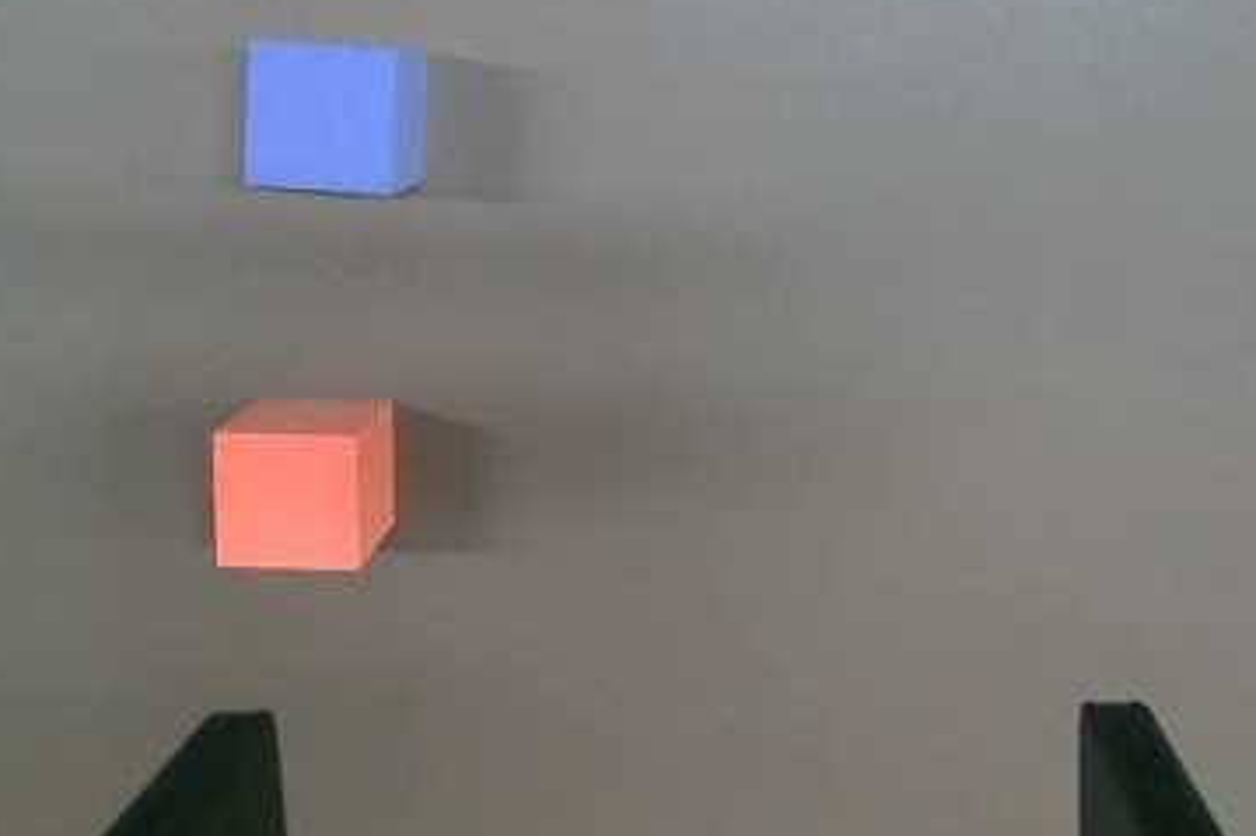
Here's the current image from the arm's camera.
real distance the orange block at (299, 466) to the blue block at (337, 110): 15.3 centimetres
the orange block at (299, 466) physical width: 7.5 centimetres
the orange block at (299, 466) depth from viewpoint: 57.5 centimetres
